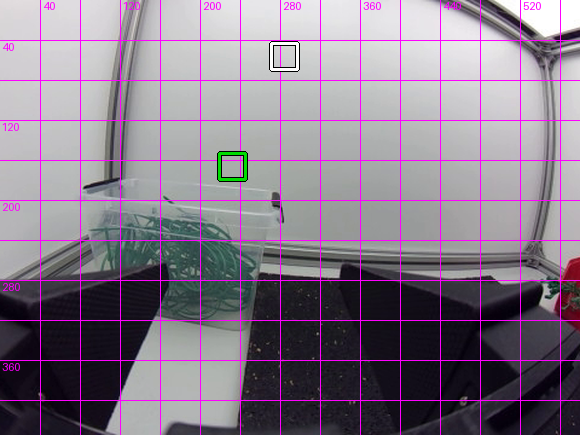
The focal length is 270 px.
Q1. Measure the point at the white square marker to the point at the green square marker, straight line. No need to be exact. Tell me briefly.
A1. Roughly 28 centimeters in a straight line.

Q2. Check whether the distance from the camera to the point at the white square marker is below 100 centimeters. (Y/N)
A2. Y

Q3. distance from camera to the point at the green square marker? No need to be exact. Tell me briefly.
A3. 60 centimeters, roughly.

